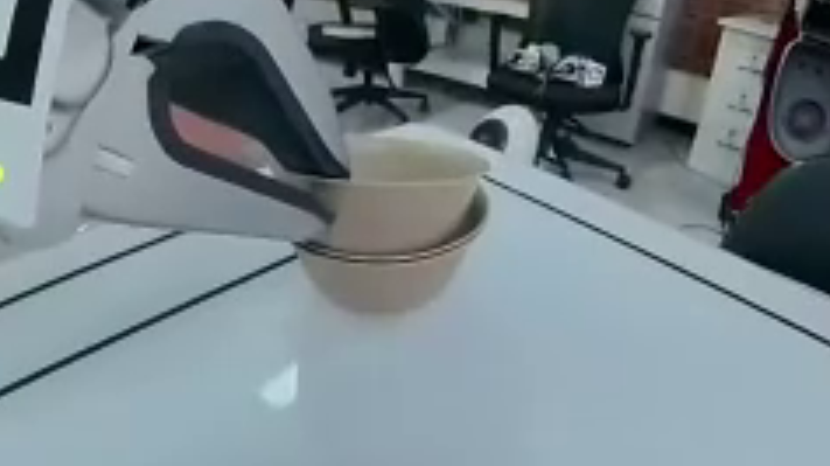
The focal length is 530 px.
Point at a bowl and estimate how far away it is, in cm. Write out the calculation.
Position in the image: (362, 282)
Opposite edges: (319, 288), (470, 244)
Size in pixels = √((470 - 319)² + (288 - 244)²) = 157 px
True size ≈ 7.7 cm
Distance = focal length · true size / size in pixels = 530 · 7.7 / 157 = 26.0 cm
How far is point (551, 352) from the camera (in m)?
0.28
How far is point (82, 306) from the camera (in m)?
0.27
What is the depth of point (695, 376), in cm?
26.4
